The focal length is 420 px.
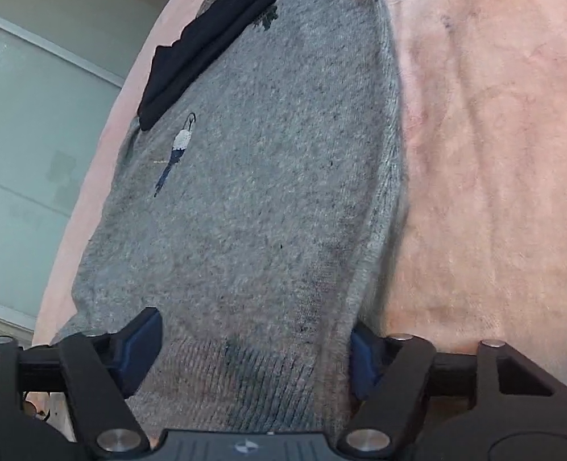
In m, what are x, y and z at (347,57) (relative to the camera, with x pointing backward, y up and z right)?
(-0.207, 0.090, 0.035)

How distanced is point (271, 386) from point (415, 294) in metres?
0.060

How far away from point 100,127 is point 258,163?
989 mm

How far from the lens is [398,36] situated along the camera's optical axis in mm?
180

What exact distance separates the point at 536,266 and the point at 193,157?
0.890 feet

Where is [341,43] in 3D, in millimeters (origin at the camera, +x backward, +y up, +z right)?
(-217, 102, 34)

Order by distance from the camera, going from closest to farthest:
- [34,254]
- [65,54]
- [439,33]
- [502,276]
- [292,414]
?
[502,276]
[292,414]
[439,33]
[34,254]
[65,54]

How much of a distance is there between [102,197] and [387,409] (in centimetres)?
56.2

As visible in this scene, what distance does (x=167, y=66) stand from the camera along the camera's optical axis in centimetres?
47.5

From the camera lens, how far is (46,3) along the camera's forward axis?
103.8 cm

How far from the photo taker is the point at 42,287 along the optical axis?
86.9 cm

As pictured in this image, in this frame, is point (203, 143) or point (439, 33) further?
point (203, 143)

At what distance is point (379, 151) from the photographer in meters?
0.163

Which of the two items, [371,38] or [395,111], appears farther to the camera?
[371,38]

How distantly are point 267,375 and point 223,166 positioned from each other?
0.161 m

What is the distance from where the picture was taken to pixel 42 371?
2.99 inches

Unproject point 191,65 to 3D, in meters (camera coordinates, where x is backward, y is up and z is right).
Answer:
(-0.422, 0.176, -0.096)

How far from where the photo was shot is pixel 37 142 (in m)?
0.931

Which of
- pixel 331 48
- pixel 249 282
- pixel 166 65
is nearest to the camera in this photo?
pixel 249 282

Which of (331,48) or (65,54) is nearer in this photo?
(331,48)

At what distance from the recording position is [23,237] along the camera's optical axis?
0.862m

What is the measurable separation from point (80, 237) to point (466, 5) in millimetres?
587

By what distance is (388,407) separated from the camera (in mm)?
66
